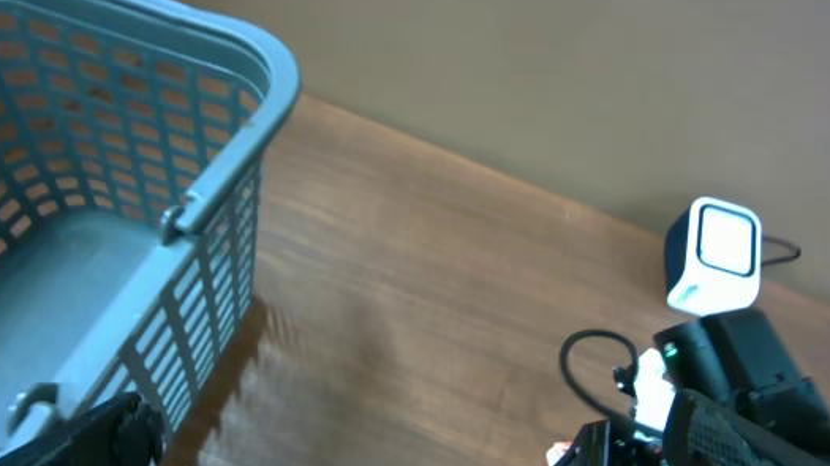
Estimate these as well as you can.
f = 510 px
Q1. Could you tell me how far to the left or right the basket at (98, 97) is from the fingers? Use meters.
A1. Left by 0.256 meters.

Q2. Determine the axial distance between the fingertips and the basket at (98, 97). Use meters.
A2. 0.355 meters.

